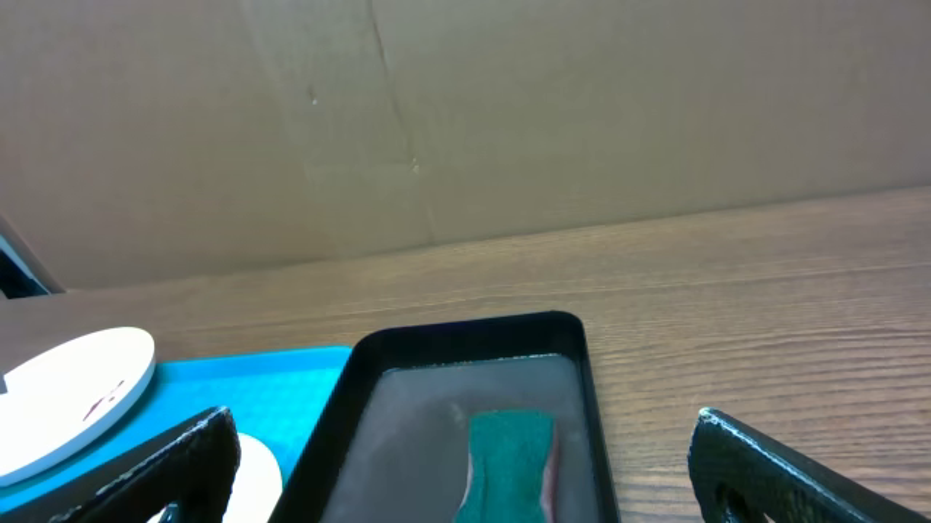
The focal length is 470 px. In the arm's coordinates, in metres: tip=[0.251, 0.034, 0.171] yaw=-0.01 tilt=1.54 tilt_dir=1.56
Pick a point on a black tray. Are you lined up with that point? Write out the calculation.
Black tray: pixel (466, 326)
Going straight down, the gripper lands: below the image
Offset right in the image ~ -0.028 m
Offset up in the image ~ 0.257 m
Image right, in the arm's axes = (cos(yaw), sin(yaw)) = (cos(-0.01), sin(-0.01)) = (1.000, -0.010)
Image up, in the arm's axes = (-sin(yaw), cos(yaw)) = (0.010, 1.000)
Move = offset right * image right + offset up * image up = -0.028 * (1.000, -0.010) + 0.257 * (0.010, 1.000) = (-0.025, 0.257) m
Goal = tip + move = (0.251, 0.034) + (-0.025, 0.257) = (0.226, 0.291) m
Length of the move = sqrt((-0.025)**2 + 0.257**2) = 0.258 m
Lined up (within 0.02 m)? 0.258 >= 0.02, so no
